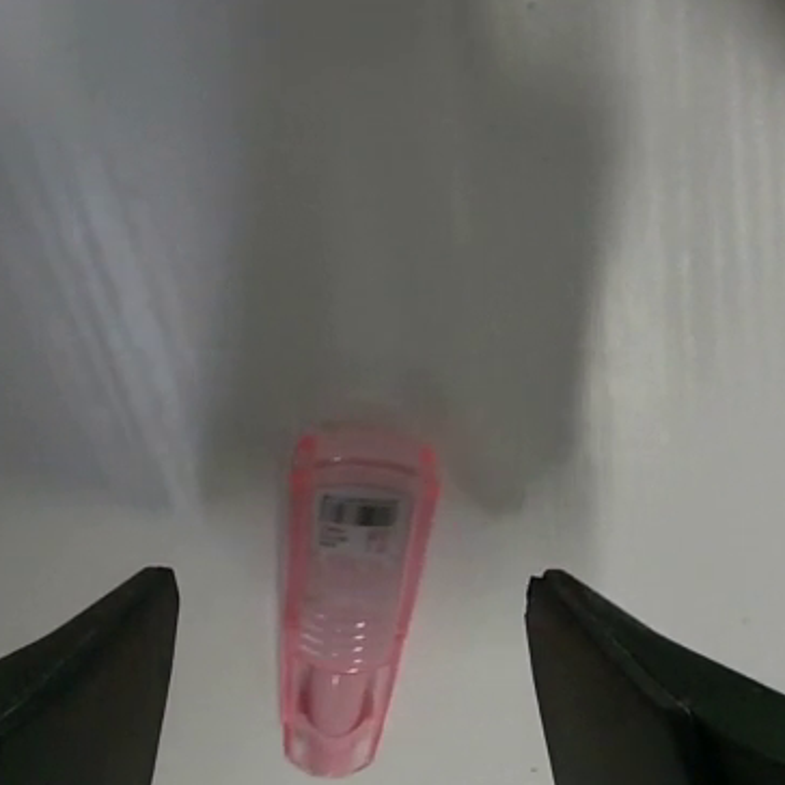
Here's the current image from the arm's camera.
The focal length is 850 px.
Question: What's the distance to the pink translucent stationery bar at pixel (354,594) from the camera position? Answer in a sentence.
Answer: The camera depth at the pink translucent stationery bar at pixel (354,594) is 156 mm.

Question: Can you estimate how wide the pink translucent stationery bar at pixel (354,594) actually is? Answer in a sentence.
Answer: Edge to edge, the pink translucent stationery bar at pixel (354,594) spans 25 mm.

